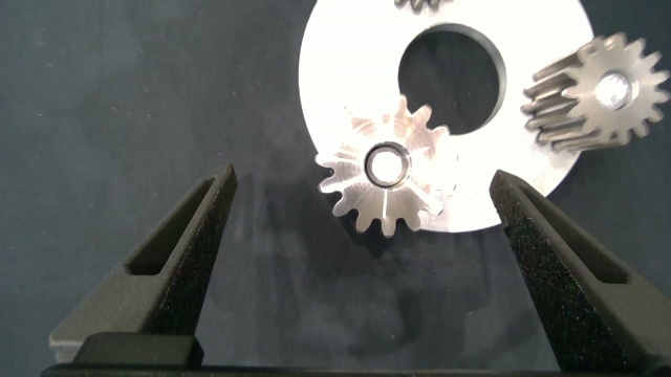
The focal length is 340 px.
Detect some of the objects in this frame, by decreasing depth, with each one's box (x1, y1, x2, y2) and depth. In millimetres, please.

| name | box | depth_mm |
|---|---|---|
| white ring plate | [299, 0, 593, 232] | 151 |
| silver metal gear | [522, 34, 671, 151] | 131 |
| silver metal gear | [316, 95, 454, 237] | 113 |

